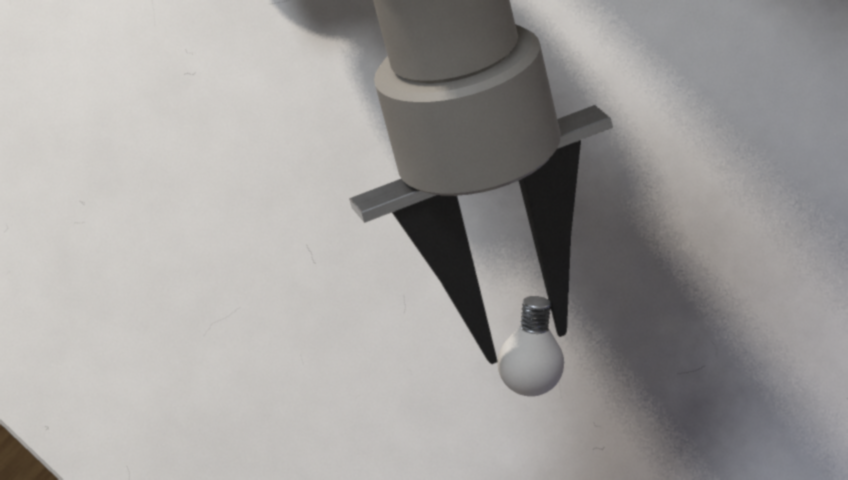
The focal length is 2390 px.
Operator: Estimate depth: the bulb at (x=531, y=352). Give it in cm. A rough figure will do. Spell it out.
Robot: one hundred thirteen centimetres
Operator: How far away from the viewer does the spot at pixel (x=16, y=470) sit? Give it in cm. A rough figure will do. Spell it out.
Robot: two hundred eleven centimetres
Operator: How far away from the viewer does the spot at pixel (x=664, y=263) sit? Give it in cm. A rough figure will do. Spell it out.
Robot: one hundred thirty-eight centimetres
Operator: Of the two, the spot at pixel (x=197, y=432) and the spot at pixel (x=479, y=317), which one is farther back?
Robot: the spot at pixel (x=197, y=432)
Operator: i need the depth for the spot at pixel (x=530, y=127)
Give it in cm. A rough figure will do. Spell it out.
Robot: one hundred six centimetres
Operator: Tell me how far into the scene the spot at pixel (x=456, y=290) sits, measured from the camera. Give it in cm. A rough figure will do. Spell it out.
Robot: one hundred eleven centimetres
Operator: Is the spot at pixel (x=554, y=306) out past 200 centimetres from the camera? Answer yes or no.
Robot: no
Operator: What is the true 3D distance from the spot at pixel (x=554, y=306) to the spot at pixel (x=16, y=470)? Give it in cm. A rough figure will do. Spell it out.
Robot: one hundred eight centimetres
